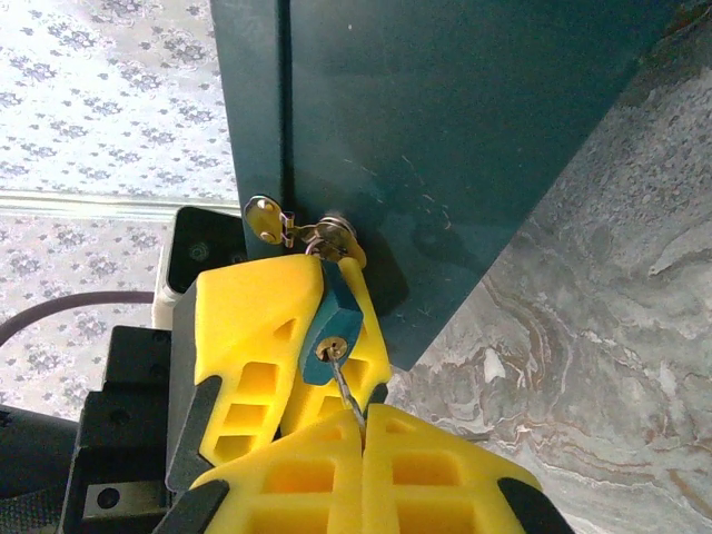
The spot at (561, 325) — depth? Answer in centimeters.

roughly 17.9 centimeters

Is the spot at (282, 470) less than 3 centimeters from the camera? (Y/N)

N

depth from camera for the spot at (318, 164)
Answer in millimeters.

roughly 106 millimeters

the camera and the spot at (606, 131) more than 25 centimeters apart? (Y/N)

N

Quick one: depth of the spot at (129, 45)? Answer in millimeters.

roughly 543 millimeters

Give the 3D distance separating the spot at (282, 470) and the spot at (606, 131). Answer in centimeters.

roughly 15.7 centimeters

